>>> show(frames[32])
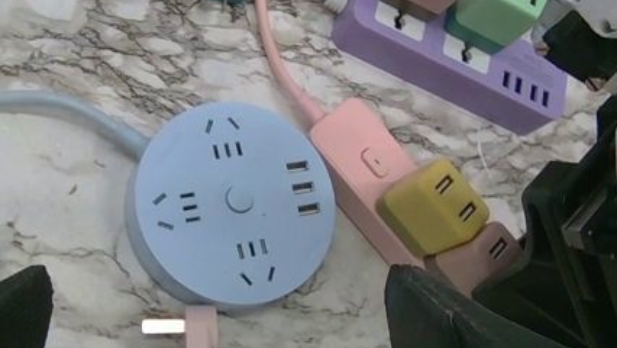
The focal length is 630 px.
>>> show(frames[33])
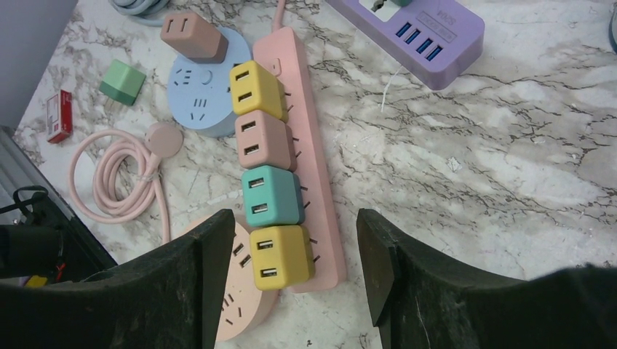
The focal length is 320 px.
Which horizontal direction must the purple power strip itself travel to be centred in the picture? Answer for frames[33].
left
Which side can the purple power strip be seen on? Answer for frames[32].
right
